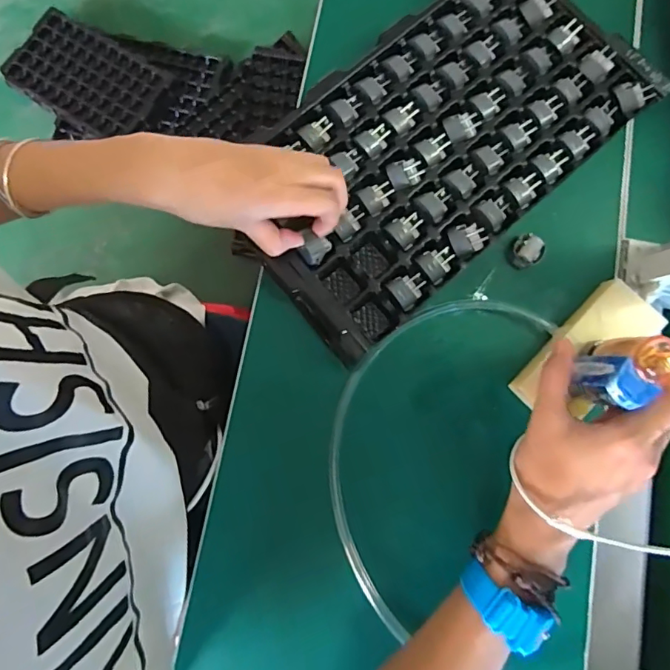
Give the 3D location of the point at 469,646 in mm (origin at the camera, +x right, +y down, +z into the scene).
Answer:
(81, 184, 343)

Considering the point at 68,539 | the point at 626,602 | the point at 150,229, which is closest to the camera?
the point at 68,539

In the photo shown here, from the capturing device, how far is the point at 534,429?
0.357 metres

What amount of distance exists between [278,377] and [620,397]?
261 mm

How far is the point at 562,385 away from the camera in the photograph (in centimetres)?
35.0

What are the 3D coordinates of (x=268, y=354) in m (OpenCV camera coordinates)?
(-0.059, 0.013, 0.457)

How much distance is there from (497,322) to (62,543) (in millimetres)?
341

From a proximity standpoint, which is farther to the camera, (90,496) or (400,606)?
(400,606)

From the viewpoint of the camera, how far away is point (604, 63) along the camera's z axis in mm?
408

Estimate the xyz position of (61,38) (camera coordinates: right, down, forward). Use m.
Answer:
(-0.684, -0.745, 1.158)

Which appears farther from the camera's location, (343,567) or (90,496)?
(343,567)

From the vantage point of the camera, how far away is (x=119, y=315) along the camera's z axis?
1.500ft

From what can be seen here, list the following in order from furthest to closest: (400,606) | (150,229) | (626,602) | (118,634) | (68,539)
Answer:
(150,229), (626,602), (400,606), (118,634), (68,539)

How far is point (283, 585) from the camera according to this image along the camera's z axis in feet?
1.397

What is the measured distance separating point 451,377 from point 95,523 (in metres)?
0.286

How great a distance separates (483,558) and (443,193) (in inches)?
10.41

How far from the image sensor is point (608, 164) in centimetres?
42.8

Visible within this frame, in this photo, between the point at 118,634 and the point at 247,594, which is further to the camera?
the point at 247,594

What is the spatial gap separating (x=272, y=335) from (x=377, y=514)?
0.169 meters

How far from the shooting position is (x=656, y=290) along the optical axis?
1.328 feet

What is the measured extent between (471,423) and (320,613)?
0.183m

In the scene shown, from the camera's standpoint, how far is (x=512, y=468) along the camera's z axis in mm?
362

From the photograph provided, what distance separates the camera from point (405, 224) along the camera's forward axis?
0.410 meters
